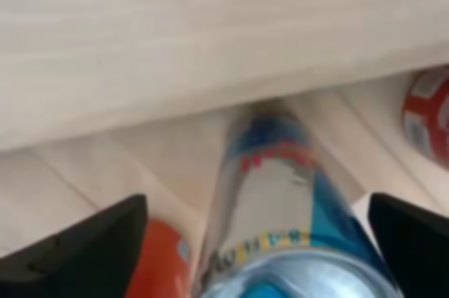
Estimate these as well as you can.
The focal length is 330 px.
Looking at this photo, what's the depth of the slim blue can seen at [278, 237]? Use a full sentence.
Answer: The camera sees the slim blue can seen at [278, 237] at a depth of 7.7 cm.
